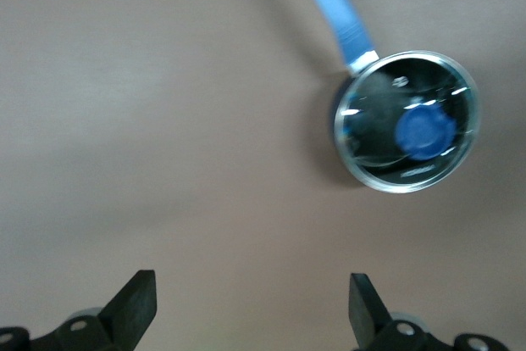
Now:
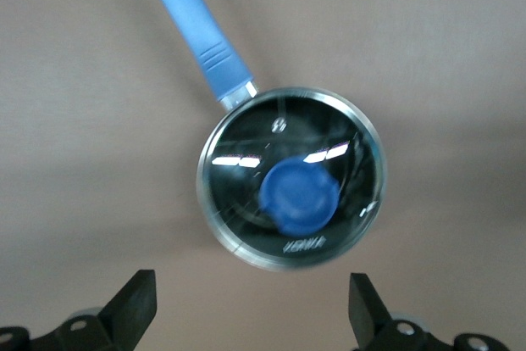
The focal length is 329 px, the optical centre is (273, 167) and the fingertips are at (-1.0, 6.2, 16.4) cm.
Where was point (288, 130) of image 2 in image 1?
[407, 84]
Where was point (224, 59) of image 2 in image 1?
[358, 34]
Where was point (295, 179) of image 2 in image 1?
[420, 119]
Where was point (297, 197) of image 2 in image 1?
[423, 133]
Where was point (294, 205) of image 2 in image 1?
[421, 139]
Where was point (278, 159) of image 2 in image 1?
[403, 107]
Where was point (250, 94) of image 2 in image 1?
[373, 59]
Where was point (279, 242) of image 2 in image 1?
[396, 173]
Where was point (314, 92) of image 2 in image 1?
[424, 54]
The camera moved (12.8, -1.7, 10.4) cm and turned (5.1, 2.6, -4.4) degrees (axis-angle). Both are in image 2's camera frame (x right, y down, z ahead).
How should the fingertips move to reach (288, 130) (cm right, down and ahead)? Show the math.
Same point in image 1: (407, 84)
Lens distortion: small
Corrected for the turn = (407, 84) rotated by (-5.1, -2.6, 4.4) degrees = (392, 125)
Disparity in x = 392 - 288 = 104 px
Pixels from centre = 392 - 273 = 119 px
Depth = (focal length · move right - pixels from centre · move ahead) / disparity = (329 · 12.8 - 119 · 10.4) / 104 = (4211.2 - 1237.6) / 104 = 2973.6 / 104 = 28.6 cm
Right of the camera = (x - centre x) · depth / focal length = (288 - 273) · 28.6 / 329 = 1.3 cm
Down from the camera = (y - centre y) · depth / focal length = (130 - 167) · 28.6 / 329 = -3.2 cm
Offset = (right, down, depth) - fingertips = (1.3, -3.2, 28.6) - (-1.0, 6.2, 16.4) = (2.3, -9.4, 12.2) cm
Between the fingers? no
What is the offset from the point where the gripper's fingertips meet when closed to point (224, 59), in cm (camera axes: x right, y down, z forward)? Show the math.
Same point in image 1: (358, 34)
Lens distortion: small
Corrected for the turn = (358, 34) rotated by (-5.1, -2.6, 4.4) degrees = (348, 74)
Disparity in x = 348 - 224 = 124 px
Pixels from centre = 348 - 273 = 75 px
Depth = (focal length · move right - pixels from centre · move ahead) / disparity = (329 · 12.8 - 75 · 10.4) / 124 = (4211.2 - 780) / 124 = 3431.2 / 124 = 27.7 cm
Right of the camera = (x - centre x) · depth / focal length = (224 - 273) · 27.7 / 329 = -4.1 cm
Down from the camera = (y - centre y) · depth / focal length = (59 - 167) · 27.7 / 329 = -9.1 cm
Offset = (right, down, depth) - fingertips = (-4.1, -9.1, 27.7) - (-1.0, 6.2, 16.4) = (-3.1, -15.3, 11.3) cm
Between the fingers? no
